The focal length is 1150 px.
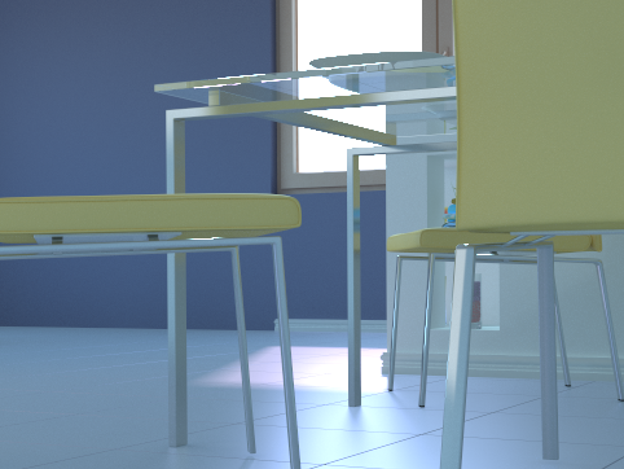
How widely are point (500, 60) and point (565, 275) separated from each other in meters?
1.83

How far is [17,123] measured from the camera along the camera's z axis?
697 cm

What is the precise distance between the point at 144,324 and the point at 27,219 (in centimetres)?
515

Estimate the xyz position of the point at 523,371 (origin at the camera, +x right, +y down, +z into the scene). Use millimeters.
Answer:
(573, 369, 3062)

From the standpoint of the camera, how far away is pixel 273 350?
4409mm

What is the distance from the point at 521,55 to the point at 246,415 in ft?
2.55

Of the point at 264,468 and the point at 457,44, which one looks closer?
the point at 457,44

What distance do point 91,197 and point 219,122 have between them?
16.1ft

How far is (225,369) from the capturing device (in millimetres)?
3493

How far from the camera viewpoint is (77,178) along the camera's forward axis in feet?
22.1

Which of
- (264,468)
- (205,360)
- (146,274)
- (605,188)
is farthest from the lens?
(146,274)

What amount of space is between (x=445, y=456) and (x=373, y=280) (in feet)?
14.7

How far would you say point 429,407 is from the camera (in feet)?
7.92

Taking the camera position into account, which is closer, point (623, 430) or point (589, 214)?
point (589, 214)

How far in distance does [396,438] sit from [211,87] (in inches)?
26.1

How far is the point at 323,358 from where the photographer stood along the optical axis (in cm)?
395

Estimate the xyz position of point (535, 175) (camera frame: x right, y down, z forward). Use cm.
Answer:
(25, -7, 126)

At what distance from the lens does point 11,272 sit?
22.8 ft

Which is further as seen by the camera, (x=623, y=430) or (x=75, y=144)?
(x=75, y=144)

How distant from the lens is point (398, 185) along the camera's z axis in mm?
3283

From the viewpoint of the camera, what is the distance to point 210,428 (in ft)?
6.99

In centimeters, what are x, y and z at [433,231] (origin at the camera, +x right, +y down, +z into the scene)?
(26, -1, 242)

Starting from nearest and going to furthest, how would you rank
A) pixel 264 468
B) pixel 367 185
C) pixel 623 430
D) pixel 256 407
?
1. pixel 264 468
2. pixel 623 430
3. pixel 256 407
4. pixel 367 185
